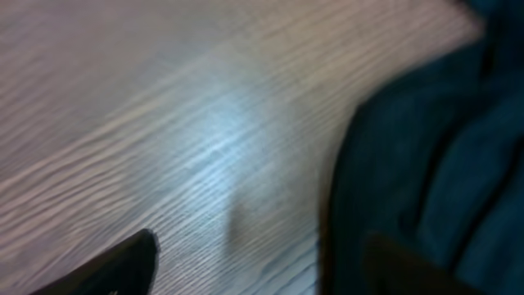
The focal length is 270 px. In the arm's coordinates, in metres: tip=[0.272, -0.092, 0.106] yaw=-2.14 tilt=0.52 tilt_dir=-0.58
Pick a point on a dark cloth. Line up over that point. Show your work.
Dark cloth: pixel (428, 188)
Where the gripper would land: (259, 204)
Gap right in the image ≈ 0.131 m
Gap up in the image ≈ 0.013 m
Image right, in the arm's axes = (cos(yaw), sin(yaw)) = (cos(-2.14), sin(-2.14)) = (-0.539, -0.842)
Image up, in the arm's axes = (-sin(yaw), cos(yaw)) = (0.842, -0.539)
Move = gap right * image right + gap up * image up = 0.131 * (-0.539, -0.842) + 0.013 * (0.842, -0.539) = (-0.060, -0.117) m
New position = tip + move = (0.272, -0.092) + (-0.060, -0.117) = (0.212, -0.209) m
Distance to move = sqrt((-0.060)^2 + (-0.117)^2) = 0.131 m
Lined up already (within 0.02 m)? 0.131 >= 0.02, so no
